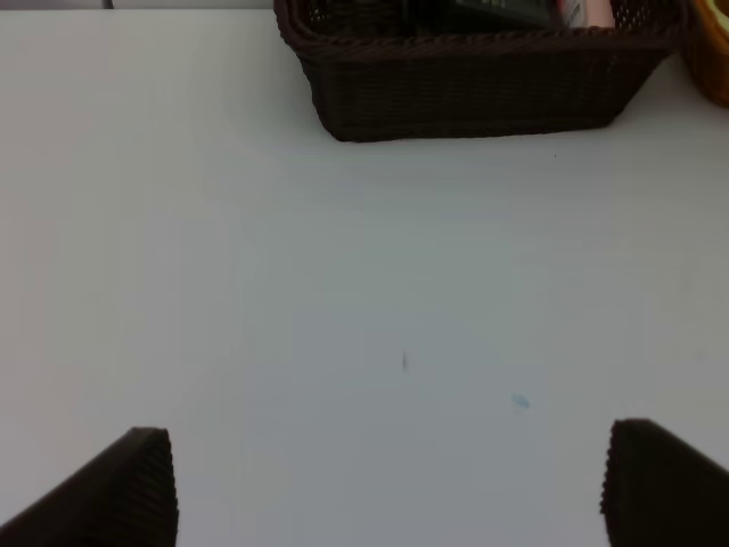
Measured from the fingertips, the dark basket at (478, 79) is 40.9 centimeters away.
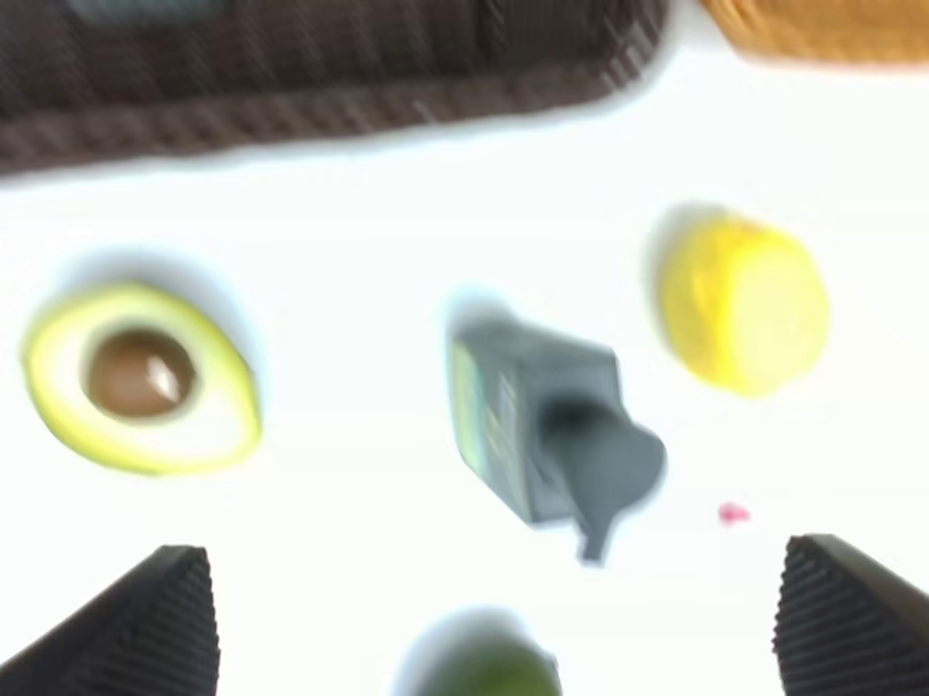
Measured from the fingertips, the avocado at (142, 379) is 21.4 centimeters away.
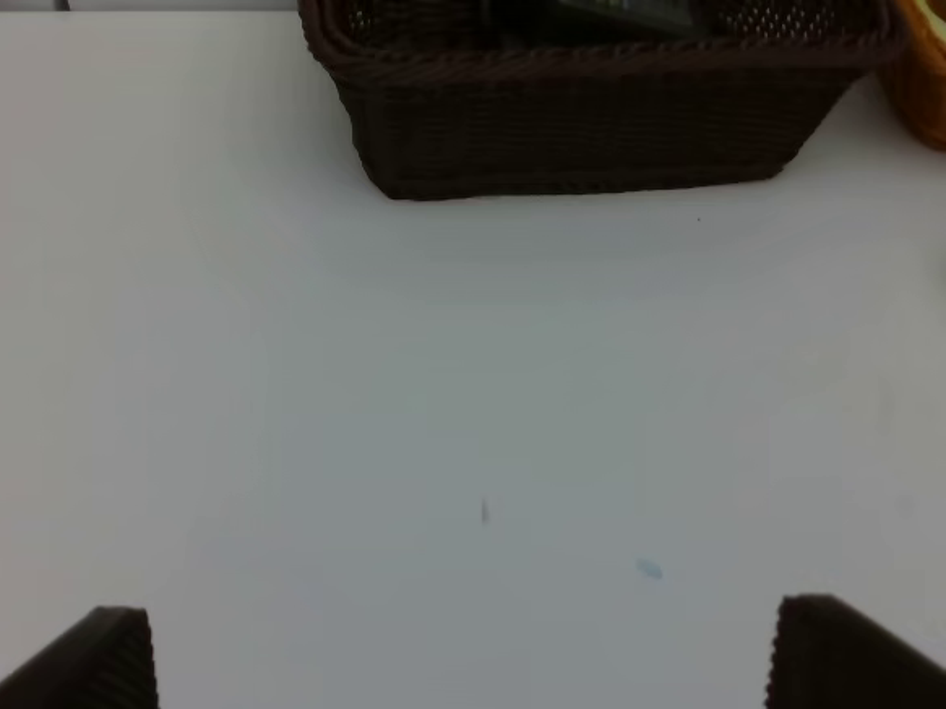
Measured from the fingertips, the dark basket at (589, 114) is 41.1 centimeters away.
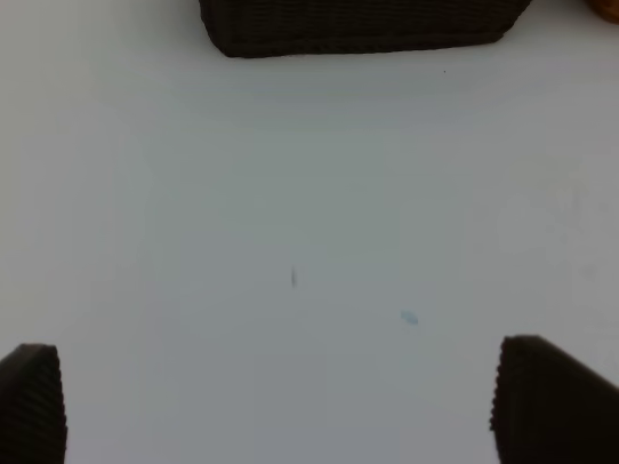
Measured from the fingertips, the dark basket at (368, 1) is 41.3 centimeters away.
